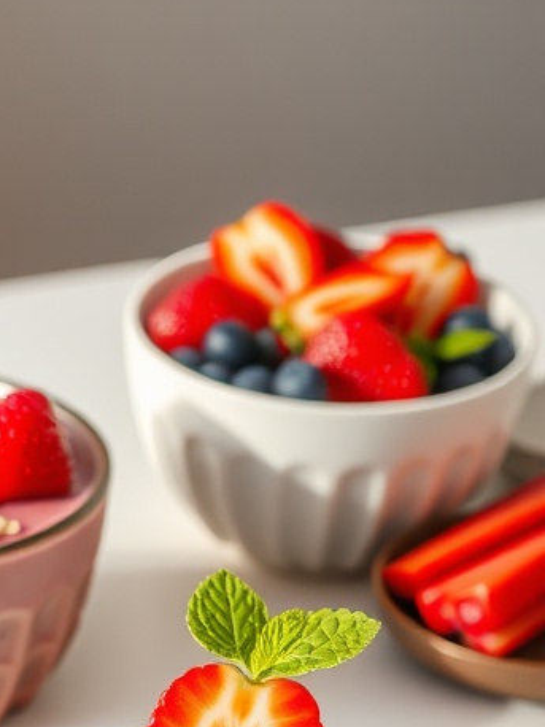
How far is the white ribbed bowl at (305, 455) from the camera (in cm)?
92.4
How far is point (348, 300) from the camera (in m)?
0.940
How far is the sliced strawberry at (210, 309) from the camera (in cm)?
94.4
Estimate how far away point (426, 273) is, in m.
0.959
